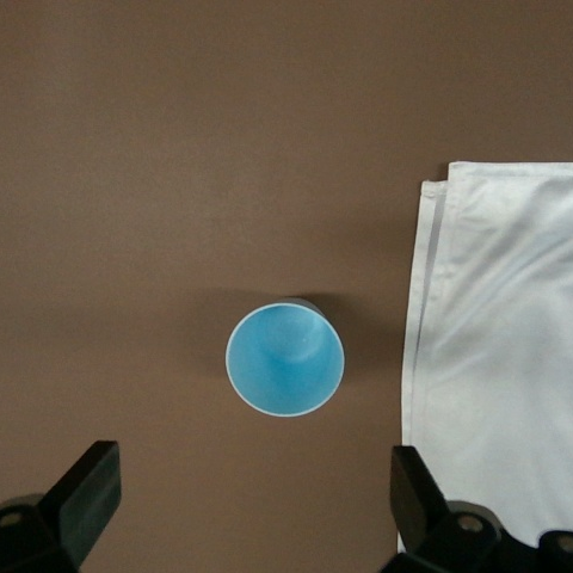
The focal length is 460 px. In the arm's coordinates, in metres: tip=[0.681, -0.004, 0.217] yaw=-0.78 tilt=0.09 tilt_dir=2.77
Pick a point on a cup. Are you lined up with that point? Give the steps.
Cup: at (284, 358)
Going straight down, the gripper lands at: (294, 335)
Error right in the picture ≈ -0.008 m
Error up in the picture ≈ -0.020 m
Picture right, in the arm's axes = (cos(yaw), sin(yaw)) = (cos(-0.78), sin(-0.78)) = (0.711, -0.703)
Picture up, in the arm's axes = (-sin(yaw), cos(yaw)) = (0.703, 0.711)
Move = error right · picture right + error up · picture up = -0.008 · (0.711, -0.703) + (-0.020) · (0.703, 0.711) = (-0.020, -0.009) m
Goal = tip + move = (0.681, -0.004) + (-0.020, -0.009) = (0.661, -0.013) m
Distance to move = √((-0.020)² + (-0.009)²) = 0.022 m
Lined up (within 0.02 m)? 0.022 ≥ 0.02, so no
